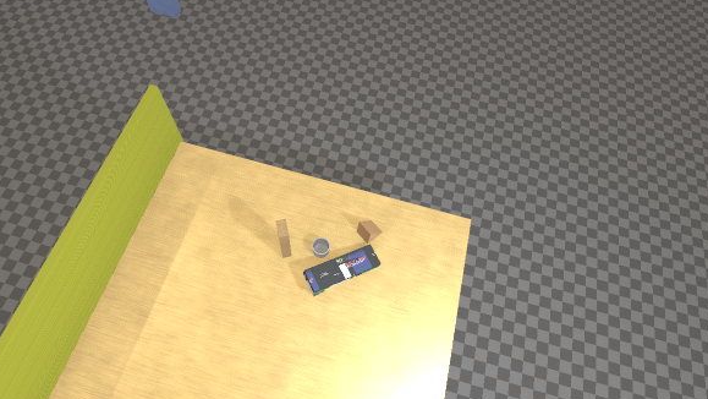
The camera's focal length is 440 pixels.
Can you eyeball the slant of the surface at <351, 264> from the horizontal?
About 12°.
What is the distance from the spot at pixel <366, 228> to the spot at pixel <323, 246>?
About 13.4 cm.
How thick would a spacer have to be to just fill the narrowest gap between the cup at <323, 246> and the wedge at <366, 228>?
About 9.1 cm.
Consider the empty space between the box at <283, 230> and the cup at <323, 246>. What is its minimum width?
About 5.8 cm.
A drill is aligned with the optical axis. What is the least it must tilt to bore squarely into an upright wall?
About 64°.
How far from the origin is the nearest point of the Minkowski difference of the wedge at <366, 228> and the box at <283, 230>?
About 19.3 cm.
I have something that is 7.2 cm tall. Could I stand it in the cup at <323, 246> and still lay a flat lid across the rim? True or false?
False.
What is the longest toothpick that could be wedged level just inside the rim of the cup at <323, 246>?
About 4.3 cm.
